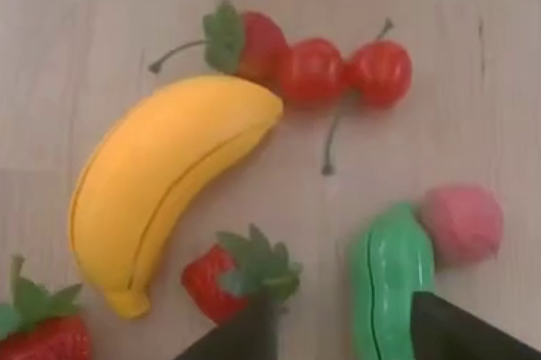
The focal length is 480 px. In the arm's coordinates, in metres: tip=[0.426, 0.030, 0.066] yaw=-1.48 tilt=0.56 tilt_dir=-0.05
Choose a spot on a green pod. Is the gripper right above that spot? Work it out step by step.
Green pod: pixel (388, 332)
Where the gripper would land: (301, 328)
Gap right in the image: about 0.028 m
Gap up in the image: about -0.002 m
Image right, in the arm's axes = (cos(yaw), sin(yaw)) = (cos(-1.48), sin(-1.48)) = (0.091, -0.996)
Image up, in the arm's axes = (-sin(yaw), cos(yaw)) = (0.996, 0.091)
Move = gap right * image right + gap up * image up = 0.028 * (0.091, -0.996) + (-0.002) * (0.996, 0.091) = (0.001, -0.028) m
Goal = tip + move = (0.426, 0.030) + (0.001, -0.028) = (0.427, 0.002) m
Length of the move = sqrt(0.001^2 + (-0.028)^2) = 0.028 m
Lined up (within 0.02 m)? 0.028 >= 0.02, so no
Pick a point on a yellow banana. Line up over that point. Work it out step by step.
Yellow banana: pixel (168, 178)
Where the gripper would land: (301, 328)
Gap right in the image: about -0.048 m
Gap up in the image: about 0.049 m
Image right, in the arm's axes = (cos(yaw), sin(yaw)) = (cos(-1.48), sin(-1.48)) = (0.091, -0.996)
Image up, in the arm's axes = (-sin(yaw), cos(yaw)) = (0.996, 0.091)
Move = gap right * image right + gap up * image up = -0.048 * (0.091, -0.996) + 0.049 * (0.996, 0.091) = (0.044, 0.052) m
Goal = tip + move = (0.426, 0.030) + (0.044, 0.052) = (0.470, 0.082) m
Length of the move = sqrt(0.044^2 + 0.052^2) = 0.068 m
Lined up already (within 0.02 m)? 0.068 >= 0.02, so no
